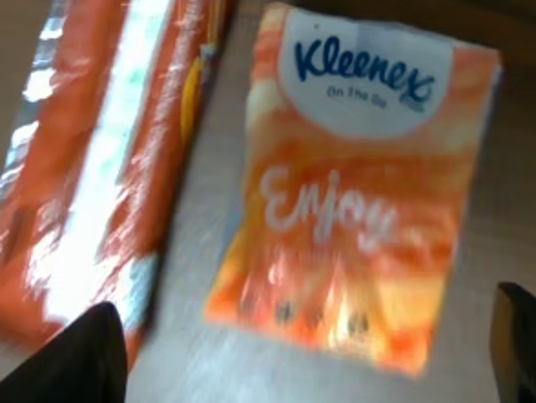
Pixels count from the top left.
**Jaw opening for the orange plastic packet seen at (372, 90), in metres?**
0.048

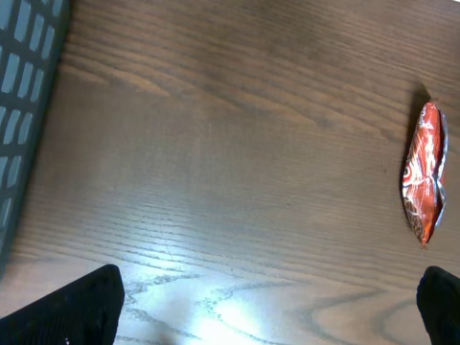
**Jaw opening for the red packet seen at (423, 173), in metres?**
0.044

